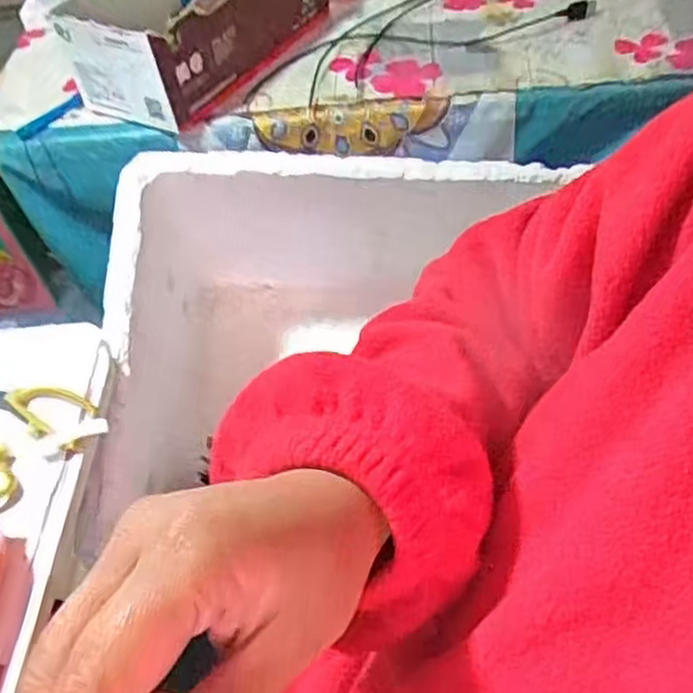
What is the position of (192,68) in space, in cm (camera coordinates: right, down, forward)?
(-13.6, -24.9, 70.1)

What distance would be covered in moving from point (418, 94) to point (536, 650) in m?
0.584

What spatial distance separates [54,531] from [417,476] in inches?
11.57

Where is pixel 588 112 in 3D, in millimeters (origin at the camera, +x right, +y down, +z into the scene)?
(230, -221, 705)

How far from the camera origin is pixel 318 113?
28.22 inches

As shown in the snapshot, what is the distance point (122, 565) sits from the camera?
205 mm

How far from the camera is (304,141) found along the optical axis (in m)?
0.727

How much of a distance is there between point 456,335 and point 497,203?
1.155ft

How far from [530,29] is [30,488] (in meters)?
0.626

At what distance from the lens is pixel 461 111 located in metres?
0.711

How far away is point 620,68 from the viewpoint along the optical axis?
0.702 m

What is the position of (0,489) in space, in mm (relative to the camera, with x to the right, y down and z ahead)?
(-218, 92, 488)

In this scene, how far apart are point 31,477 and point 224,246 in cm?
30.2

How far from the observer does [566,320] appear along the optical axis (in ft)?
1.016

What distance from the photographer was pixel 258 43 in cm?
75.2

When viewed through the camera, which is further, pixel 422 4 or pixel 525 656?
pixel 422 4

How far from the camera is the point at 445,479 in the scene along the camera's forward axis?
0.273 m

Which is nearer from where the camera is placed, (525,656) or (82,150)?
(525,656)

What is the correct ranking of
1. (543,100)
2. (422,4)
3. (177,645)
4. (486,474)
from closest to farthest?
(177,645), (486,474), (543,100), (422,4)

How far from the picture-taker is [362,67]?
2.459 feet

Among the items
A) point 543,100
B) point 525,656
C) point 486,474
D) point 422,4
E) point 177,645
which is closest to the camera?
point 177,645

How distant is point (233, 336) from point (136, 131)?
223 millimetres
